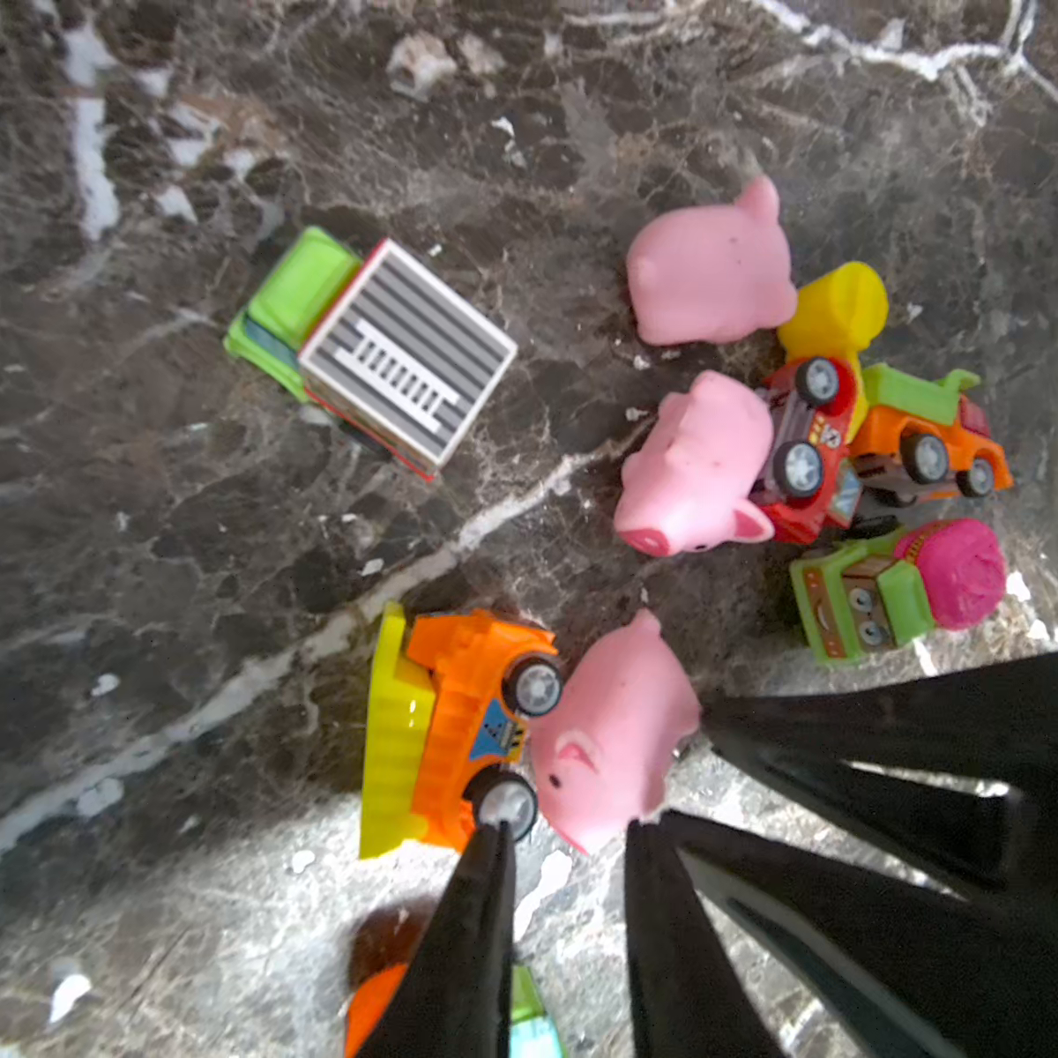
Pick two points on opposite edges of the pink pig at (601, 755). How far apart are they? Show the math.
Real span ~ 4.4 cm
Opposite edges: (548, 823), (678, 659)
Span in pixels = sqrt((678 - 548)**2 + (823 - 659)**2) = 209 px
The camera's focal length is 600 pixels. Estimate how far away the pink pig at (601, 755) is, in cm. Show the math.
Depth = focal length * real span / span in pixels = 600 * 4.4 / 209 = 12.6 cm
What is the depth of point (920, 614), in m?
0.15
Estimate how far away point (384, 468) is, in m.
0.14
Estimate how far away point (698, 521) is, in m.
0.13
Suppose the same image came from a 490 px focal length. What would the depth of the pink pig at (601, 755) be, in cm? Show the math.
Depth = focal length * real span / span in pixels = 490 * 4.4 / 209 = 10.3 cm
